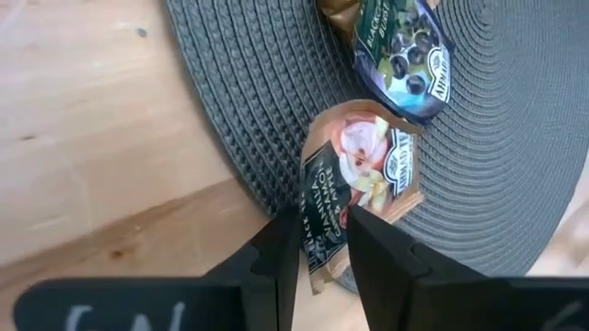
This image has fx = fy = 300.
Between pixel (x=310, y=213) and pixel (x=513, y=31), which is nearer the lens?
Answer: Pixel (x=310, y=213), by the look of it.
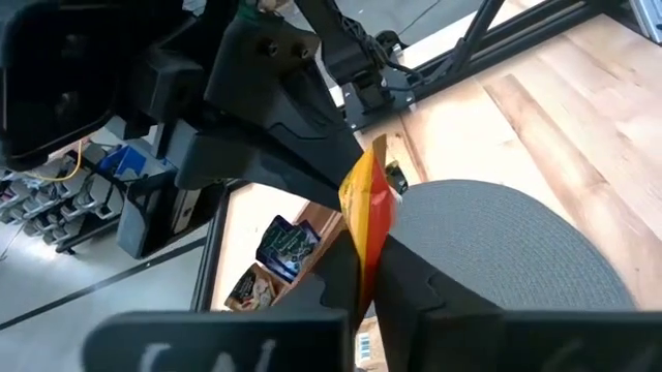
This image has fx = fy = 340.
Between pixel (x=311, y=93) and pixel (x=478, y=106), which is nearer the lens?
Answer: Pixel (x=311, y=93), by the look of it.
